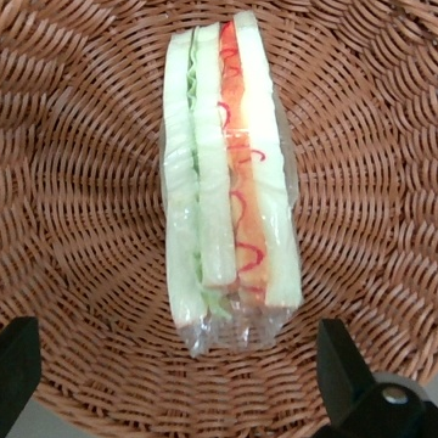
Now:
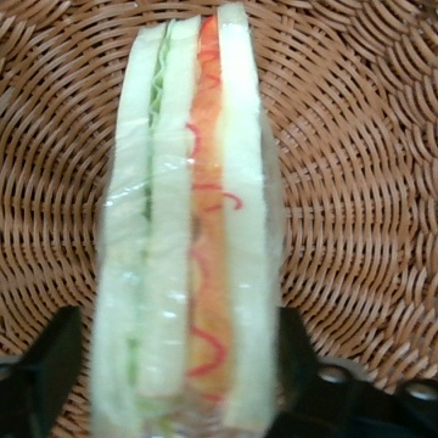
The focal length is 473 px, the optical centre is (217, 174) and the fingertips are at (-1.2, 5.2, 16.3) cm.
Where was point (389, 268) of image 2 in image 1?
[383, 222]
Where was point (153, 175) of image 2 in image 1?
[197, 140]
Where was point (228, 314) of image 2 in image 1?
[263, 230]
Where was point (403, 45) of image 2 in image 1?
[382, 38]
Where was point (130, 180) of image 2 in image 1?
[181, 145]
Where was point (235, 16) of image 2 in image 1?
[248, 21]
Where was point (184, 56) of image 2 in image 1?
[210, 53]
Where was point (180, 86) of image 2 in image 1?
[210, 76]
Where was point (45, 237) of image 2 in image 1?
[100, 207]
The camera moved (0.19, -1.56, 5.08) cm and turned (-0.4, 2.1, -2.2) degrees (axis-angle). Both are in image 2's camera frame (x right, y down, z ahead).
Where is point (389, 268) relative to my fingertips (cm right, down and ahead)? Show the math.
Same point in image 1: (383, 222)
Lens distortion: small
With the camera's turn undone = (383, 222) rotated by (0.4, -2.1, 2.2) degrees = (362, 224)
Disparity in y = 224 - 268 = -44 px
Pixels from centre = 224 - 174 = 50 px
Depth = (focal length · move down - pixels from centre · move ahead) / disparity = (473 · (-1.56) - 50 · 5.08) / (-44) = (-737.88 - 254) / (-44) = -991.88 / (-44) = 22.5 cm
Right of the camera = (x - centre x) · depth / focal length = (389 - 217) · 22.5 / 473 = 8.2 cm
Down from the camera = (y - centre y) · depth / focal length = (268 - 174) · 22.5 / 473 = 4.5 cm
Offset = (right, down, depth) - fingertips = (8.2, 4.5, 22.5) - (-1.2, 5.2, 16.3) = (9.4, -0.7, 6.2) cm
Is that point where the fingertips would close? no
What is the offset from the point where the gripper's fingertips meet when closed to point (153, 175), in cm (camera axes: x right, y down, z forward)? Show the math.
Same point in image 1: (197, 140)
Lens distortion: small
With the camera's turn undone = (197, 140) rotated by (0.4, -2.1, 2.2) degrees = (181, 136)
Disparity in y = 136 - 175 = -39 px
Pixels from centre = 136 - 174 = -38 px
Depth = (focal length · move down - pixels from centre · move ahead) / disparity = (473 · (-1.56) - (-38) · 5.08) / (-39) = (-737.88 - (-193.04)) / (-39) = -544.84 / (-39) = 14.0 cm
Right of the camera = (x - centre x) · depth / focal length = (153 - 217) · 14.0 / 473 = -1.9 cm
Down from the camera = (y - centre y) · depth / focal length = (175 - 174) · 14.0 / 473 = 0.0 cm
Offset = (right, down, depth) - fingertips = (-1.9, 0.0, 14.0) - (-1.2, 5.2, 16.3) = (-0.7, -5.2, -2.3) cm
Is that point where the fingertips would close? no
